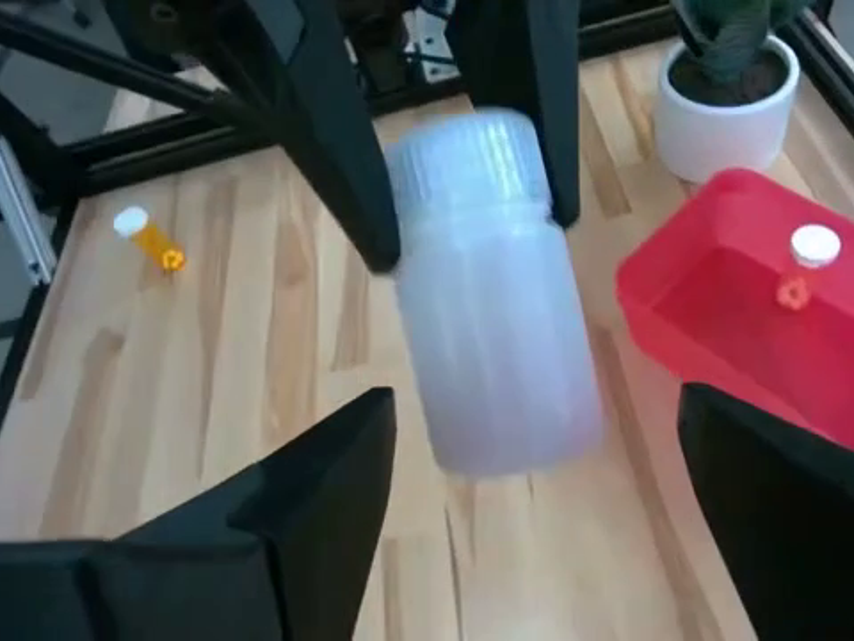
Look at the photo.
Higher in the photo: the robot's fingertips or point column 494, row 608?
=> the robot's fingertips
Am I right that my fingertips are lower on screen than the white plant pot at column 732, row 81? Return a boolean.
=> true
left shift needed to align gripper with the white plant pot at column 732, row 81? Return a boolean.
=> false
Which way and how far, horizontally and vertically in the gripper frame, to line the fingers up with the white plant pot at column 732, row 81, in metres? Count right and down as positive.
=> (0.160, -0.070)
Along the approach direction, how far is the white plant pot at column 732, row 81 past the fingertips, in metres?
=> 0.356
